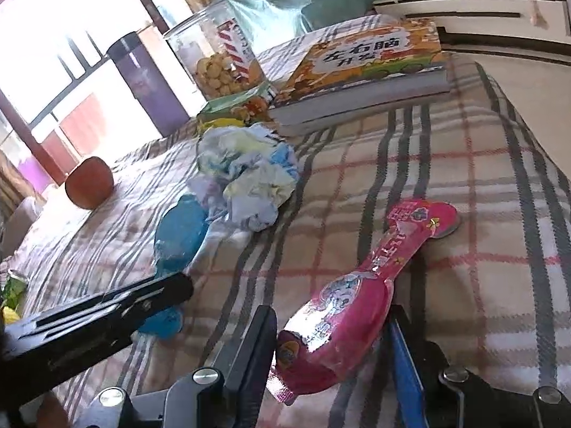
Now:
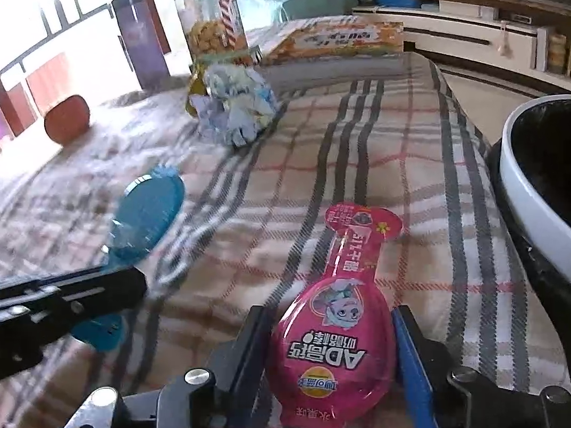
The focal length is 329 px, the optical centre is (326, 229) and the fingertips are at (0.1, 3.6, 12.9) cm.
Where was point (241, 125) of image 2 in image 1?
[255, 211]
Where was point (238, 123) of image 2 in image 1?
[250, 210]
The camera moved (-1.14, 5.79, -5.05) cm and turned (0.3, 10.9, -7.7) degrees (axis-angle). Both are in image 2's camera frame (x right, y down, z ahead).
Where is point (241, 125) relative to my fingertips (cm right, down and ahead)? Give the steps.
In image 1: (255, 211)
Lens distortion: too large to triangulate
Estimated depth ≈ 22.1 cm
Right of the camera ≈ -6.0 cm
Down from the camera ≈ -7.5 cm
Offset = (right, down, depth) - fingertips = (-6.0, -7.5, 22.1) - (0.1, 3.6, 12.9) = (-6.1, -11.1, 9.2) cm
Between the fingers? no
